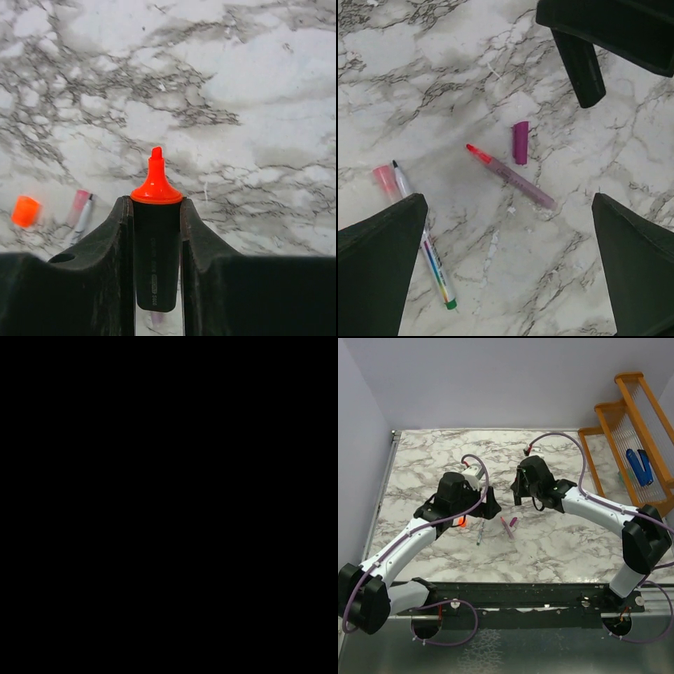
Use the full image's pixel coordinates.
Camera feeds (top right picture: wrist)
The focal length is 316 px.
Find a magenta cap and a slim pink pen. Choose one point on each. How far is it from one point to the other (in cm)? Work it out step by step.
Magenta cap: at (520, 143), depth ~ 30.3 cm
Slim pink pen: at (510, 177), depth ~ 29.6 cm
Gap in the image plane ~ 3.4 cm
Depth gap = 30.3 - 29.6 = 0.7 cm
Straight-line distance = sqrt(gap in the image plane**2 + depth gap**2) = sqrt(3.4**2 + 0.7**2) = 3.5 cm
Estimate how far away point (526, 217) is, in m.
0.309
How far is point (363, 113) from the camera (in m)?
0.262
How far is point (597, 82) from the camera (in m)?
0.197
